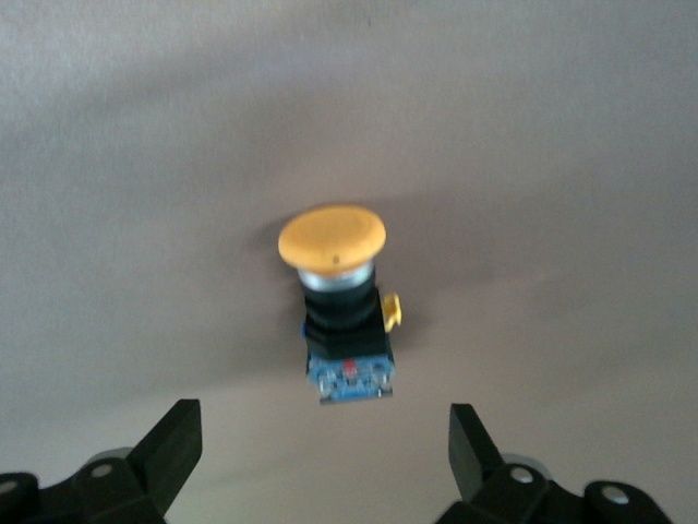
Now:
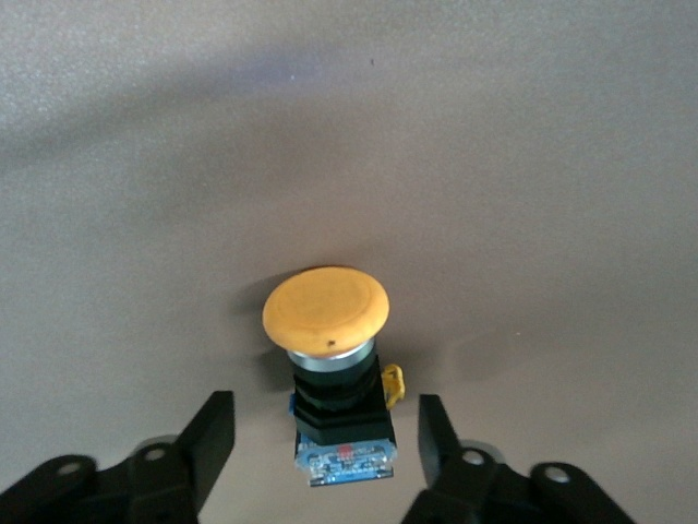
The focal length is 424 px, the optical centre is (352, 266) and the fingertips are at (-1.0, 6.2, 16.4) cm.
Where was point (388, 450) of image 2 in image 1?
[387, 368]
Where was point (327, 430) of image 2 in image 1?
[333, 346]
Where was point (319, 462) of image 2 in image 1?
[327, 379]
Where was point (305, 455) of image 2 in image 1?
[315, 373]
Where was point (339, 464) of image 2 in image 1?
[345, 381]
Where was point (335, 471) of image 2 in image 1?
[341, 388]
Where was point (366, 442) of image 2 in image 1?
[368, 358]
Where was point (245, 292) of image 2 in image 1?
[262, 229]
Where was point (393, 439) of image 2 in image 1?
[391, 358]
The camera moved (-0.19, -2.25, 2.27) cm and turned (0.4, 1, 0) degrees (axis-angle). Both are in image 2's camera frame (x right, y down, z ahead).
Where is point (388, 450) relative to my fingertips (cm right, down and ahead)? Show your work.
In image 1: (387, 368)
Lens distortion: small
Corrected for the turn = (387, 368) rotated by (-0.4, -1, 0) degrees = (380, 371)
Disparity in y = 371 − 450 = -79 px
Pixels from centre = 371 − 266 = 105 px
Depth = (focal length × move down − pixels from centre × move ahead) / disparity = (424 × (-2.25) − 105 × 2.27) / (-79) = (-954 − 238.35) / (-79) = -1192.35 / (-79) = 15.1 cm
Right of the camera = (x − centre x) × depth / focal length = (388 − 352) × 15.1 / 424 = 1.3 cm
Down from the camera = (y − centre y) × depth / focal length = (450 − 266) × 15.1 / 424 = 6.6 cm
Offset = (right, down, depth) − fingertips = (1.3, 6.6, 15.1) − (-1.0, 6.2, 16.4) = (2.3, 0.4, -1.3) cm
Between the fingers? maybe
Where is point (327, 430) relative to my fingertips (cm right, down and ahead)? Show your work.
In image 1: (333, 346)
Lens distortion: small
Corrected for the turn = (333, 346) rotated by (-0.4, -1, 0) degrees = (326, 349)
Disparity in y = 349 − 430 = -81 px
Pixels from centre = 349 − 266 = 83 px
Depth = (focal length × move down − pixels from centre × move ahead) / disparity = (424 × (-2.25) − 83 × 2.27) / (-81) = (-954 − 188.41) / (-81) = -1142.41 / (-81) = 14.1 cm
Right of the camera = (x − centre x) × depth / focal length = (327 − 352) × 14.1 / 424 = -0.8 cm
Down from the camera = (y − centre y) × depth / focal length = (430 − 266) × 14.1 / 424 = 5.5 cm
Offset = (right, down, depth) − fingertips = (-0.8, 5.5, 14.1) − (-1.0, 6.2, 16.4) = (0.2, -0.7, -2.3) cm
Between the fingers? yes
